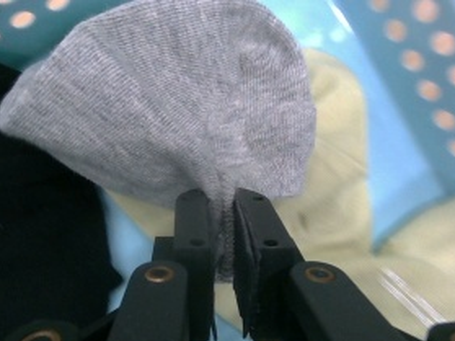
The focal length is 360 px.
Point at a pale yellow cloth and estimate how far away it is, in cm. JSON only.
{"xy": [424, 279], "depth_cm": 14.3}
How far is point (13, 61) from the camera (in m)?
0.149
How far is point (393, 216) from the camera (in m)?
0.172
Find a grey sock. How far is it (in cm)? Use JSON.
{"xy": [163, 101], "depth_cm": 10.0}
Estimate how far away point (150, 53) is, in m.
0.097
